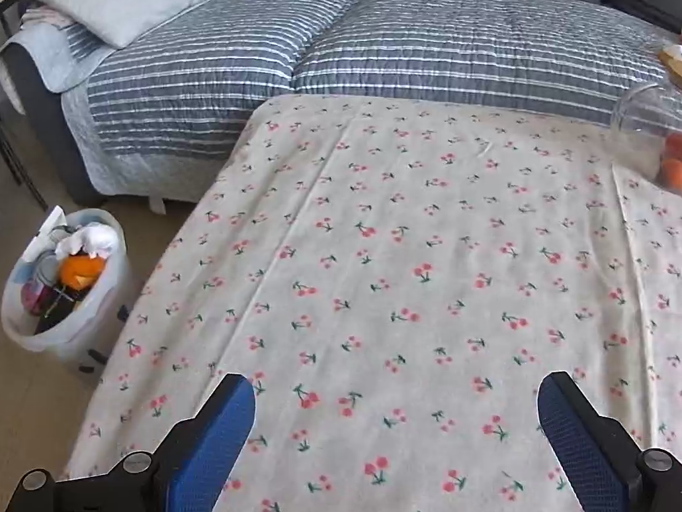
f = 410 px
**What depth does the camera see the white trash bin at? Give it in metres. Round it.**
0.32

